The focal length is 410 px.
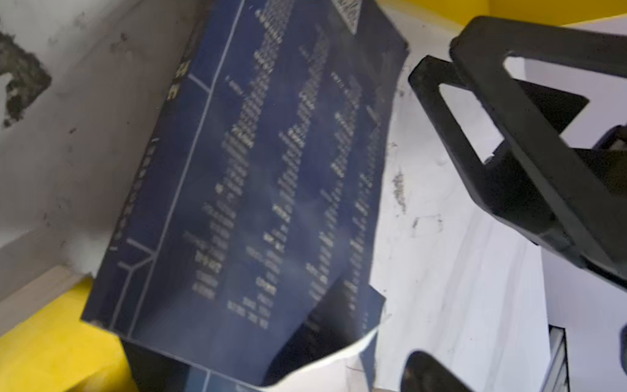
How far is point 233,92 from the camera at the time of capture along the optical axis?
136mm

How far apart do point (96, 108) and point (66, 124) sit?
0.012 meters

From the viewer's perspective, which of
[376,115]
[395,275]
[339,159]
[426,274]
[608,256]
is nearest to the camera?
[608,256]

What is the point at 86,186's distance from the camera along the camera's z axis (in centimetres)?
12.4

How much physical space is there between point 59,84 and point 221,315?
3.31 inches

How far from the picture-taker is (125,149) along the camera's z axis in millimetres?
136

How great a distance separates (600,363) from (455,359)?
43.4cm

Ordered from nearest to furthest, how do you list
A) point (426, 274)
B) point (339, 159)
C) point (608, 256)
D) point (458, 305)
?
point (608, 256)
point (339, 159)
point (426, 274)
point (458, 305)

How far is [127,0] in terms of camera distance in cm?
13.1

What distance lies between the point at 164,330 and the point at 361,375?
0.108 metres

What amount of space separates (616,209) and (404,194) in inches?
6.65

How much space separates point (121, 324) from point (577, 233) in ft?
0.454

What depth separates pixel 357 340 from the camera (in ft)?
0.650

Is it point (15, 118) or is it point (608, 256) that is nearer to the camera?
point (15, 118)

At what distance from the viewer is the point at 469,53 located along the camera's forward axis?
159 millimetres

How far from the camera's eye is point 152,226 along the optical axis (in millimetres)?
105

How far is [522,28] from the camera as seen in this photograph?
0.156 meters

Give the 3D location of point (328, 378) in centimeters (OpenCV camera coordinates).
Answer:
(0.3, 6.4, 17.5)

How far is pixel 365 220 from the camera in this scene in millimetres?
214

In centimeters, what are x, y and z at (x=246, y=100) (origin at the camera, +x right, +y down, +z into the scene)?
(-2.4, -3.1, 14.3)

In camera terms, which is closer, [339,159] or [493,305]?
[339,159]

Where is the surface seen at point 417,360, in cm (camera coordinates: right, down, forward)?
(2.1, 3.3, 10.6)
